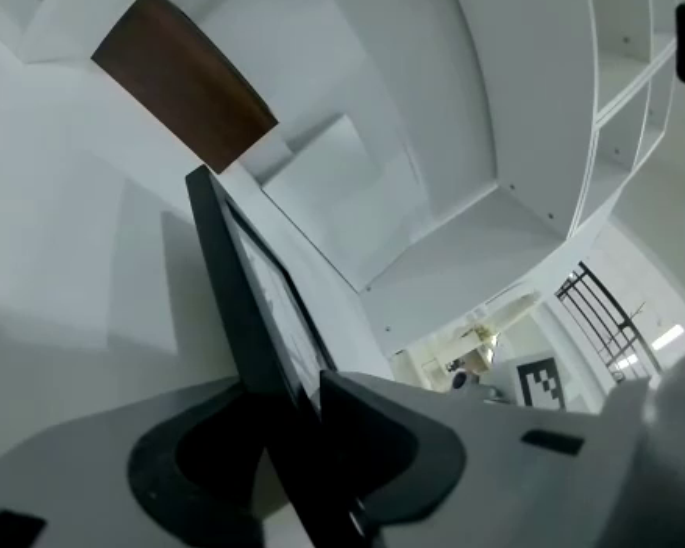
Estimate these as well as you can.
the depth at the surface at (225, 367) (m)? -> About 0.121m from the camera.
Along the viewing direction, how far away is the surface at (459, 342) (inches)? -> Roughly 49.0in.
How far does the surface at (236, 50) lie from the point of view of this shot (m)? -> The surface at (236, 50) sits about 0.235m away.
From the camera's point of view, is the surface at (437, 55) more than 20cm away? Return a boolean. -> true
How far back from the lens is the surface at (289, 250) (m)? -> It's roughly 0.339m from the lens.
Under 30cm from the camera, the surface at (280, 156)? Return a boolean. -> false
